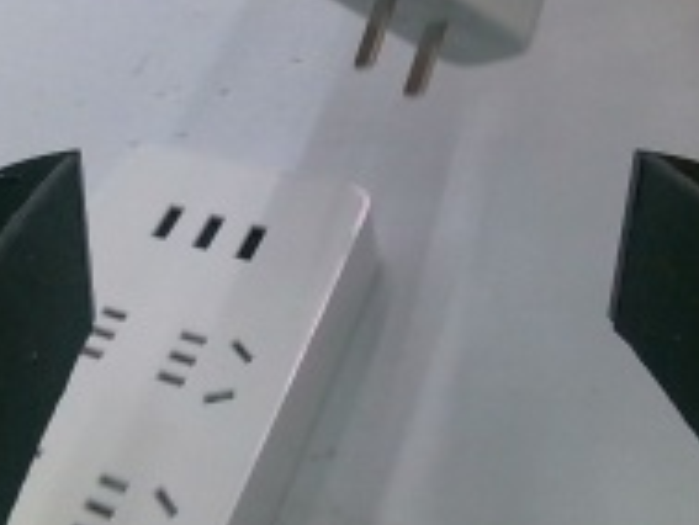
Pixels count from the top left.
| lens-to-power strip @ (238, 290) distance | 22.2cm |
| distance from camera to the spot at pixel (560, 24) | 32.7cm |
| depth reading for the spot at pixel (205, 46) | 34.0cm |
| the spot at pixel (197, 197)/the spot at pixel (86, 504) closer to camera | the spot at pixel (86, 504) |
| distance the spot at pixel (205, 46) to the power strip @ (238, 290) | 16.0cm |
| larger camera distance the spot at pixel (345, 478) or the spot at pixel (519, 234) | the spot at pixel (519, 234) |
